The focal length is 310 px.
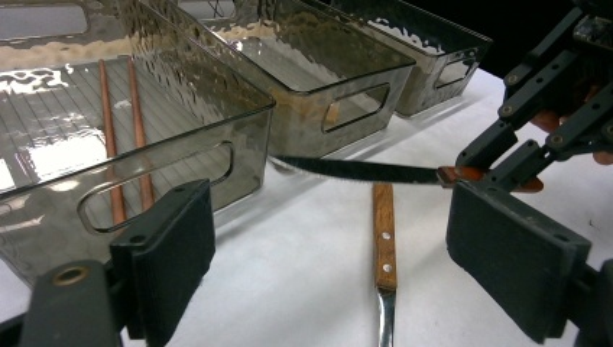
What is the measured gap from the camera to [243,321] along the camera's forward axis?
172 mm

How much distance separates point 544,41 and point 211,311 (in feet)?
0.837

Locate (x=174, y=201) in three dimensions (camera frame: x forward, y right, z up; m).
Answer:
(0.080, -0.034, -0.007)

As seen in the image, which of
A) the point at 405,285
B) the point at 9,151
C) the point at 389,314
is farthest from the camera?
the point at 9,151

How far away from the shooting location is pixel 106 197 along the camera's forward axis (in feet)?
0.691

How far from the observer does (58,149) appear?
0.237 metres

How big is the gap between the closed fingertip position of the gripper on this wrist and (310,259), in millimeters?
107

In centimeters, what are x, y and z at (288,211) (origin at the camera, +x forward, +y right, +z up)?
(23.5, -1.4, -2.8)

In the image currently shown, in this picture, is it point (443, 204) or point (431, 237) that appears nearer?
point (431, 237)

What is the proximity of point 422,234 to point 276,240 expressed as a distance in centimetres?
11.3

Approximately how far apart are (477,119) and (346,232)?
11.00 inches

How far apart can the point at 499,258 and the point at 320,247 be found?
147 mm

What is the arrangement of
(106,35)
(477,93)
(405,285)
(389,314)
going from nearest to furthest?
(389,314) → (405,285) → (106,35) → (477,93)

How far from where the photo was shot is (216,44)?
25.9 centimetres

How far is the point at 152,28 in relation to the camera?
0.295 meters

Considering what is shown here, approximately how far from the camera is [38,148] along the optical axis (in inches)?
9.20

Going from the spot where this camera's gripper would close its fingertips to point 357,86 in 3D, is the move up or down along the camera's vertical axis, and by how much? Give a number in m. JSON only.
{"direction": "up", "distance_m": 0.078}

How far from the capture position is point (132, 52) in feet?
1.165

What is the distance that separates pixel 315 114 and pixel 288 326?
0.474 ft

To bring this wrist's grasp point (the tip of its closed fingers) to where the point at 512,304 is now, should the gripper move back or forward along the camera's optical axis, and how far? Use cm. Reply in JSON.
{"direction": "back", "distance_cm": 4.0}

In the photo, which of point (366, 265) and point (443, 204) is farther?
point (443, 204)

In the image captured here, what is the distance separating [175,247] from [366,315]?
148mm

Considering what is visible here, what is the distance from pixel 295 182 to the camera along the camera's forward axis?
10.16 inches

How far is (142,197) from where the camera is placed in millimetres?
209

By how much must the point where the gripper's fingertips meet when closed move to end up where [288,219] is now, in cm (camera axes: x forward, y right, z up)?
(11.6, -2.3, -2.6)

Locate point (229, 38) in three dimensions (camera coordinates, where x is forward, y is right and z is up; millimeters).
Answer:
(441, -109, 192)

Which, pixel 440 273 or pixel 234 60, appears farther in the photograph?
pixel 234 60
